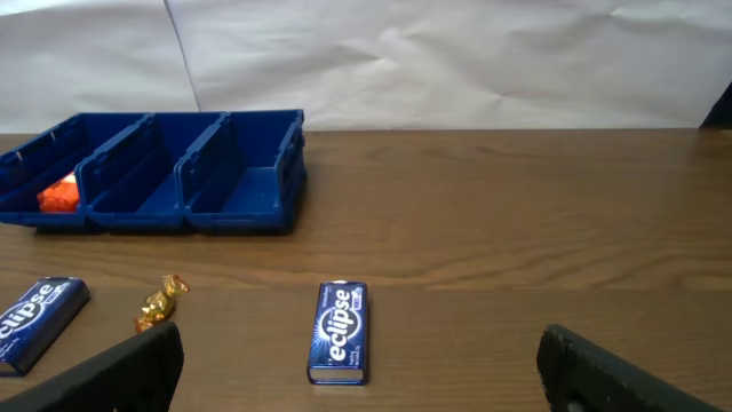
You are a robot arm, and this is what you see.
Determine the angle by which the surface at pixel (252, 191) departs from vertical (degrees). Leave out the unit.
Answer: 89
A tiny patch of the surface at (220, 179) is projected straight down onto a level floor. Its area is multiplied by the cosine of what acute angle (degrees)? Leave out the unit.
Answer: 85
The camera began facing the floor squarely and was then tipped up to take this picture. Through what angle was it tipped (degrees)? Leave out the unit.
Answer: 55
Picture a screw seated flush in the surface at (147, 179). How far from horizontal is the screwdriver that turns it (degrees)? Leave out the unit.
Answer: 3
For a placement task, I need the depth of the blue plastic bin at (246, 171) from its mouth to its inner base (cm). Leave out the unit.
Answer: 8
